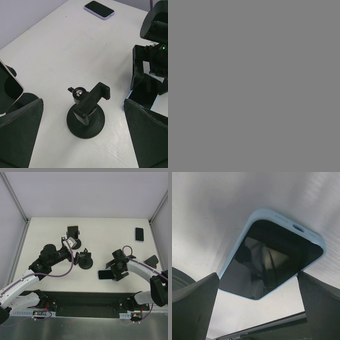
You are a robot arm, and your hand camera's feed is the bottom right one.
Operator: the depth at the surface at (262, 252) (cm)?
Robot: 13.3 cm
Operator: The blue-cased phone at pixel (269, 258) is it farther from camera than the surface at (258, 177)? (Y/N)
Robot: Y
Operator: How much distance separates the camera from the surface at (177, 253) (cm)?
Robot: 19.0 cm
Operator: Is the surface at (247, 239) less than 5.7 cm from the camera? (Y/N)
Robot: N
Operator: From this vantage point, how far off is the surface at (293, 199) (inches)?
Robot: 4.0 in
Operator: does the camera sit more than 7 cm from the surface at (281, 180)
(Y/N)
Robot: Y
